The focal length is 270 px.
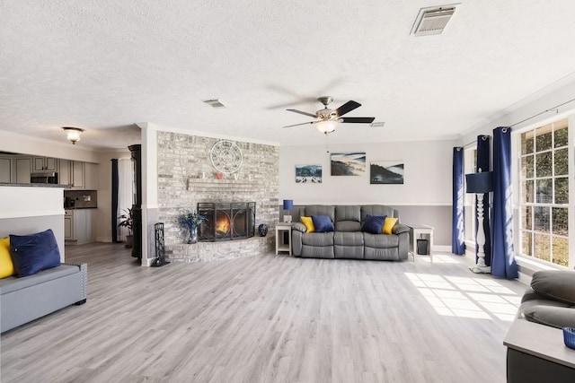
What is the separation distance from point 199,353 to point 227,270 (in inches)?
95.9

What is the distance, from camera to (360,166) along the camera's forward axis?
6.54 metres

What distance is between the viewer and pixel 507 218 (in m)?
4.01

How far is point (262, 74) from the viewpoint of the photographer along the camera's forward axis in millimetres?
2916

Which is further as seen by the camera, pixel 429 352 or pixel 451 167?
pixel 451 167

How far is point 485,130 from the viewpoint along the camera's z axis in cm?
488

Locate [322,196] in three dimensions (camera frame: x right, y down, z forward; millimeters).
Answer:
(878, 133, 6754)

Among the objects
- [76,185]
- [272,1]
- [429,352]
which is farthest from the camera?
[76,185]

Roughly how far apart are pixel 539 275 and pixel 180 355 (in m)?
2.82

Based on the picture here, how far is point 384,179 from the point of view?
253 inches

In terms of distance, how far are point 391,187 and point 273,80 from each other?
14.4 ft

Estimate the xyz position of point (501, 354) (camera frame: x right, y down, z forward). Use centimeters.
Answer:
(167, 127, 212)

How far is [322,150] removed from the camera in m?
6.77

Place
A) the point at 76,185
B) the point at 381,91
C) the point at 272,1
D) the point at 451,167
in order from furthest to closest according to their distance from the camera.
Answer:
the point at 76,185 → the point at 451,167 → the point at 381,91 → the point at 272,1

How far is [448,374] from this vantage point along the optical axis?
189 centimetres

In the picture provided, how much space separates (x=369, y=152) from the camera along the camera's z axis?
6512 mm

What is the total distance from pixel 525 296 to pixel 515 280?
2.49 m

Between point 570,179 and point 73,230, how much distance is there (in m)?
9.90

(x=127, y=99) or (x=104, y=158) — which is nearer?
(x=127, y=99)

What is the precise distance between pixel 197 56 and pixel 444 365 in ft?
10.6

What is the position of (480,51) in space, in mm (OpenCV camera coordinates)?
(1726, -1256, 2445)

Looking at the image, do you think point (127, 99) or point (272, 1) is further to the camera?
point (127, 99)

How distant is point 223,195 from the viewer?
19.5 feet
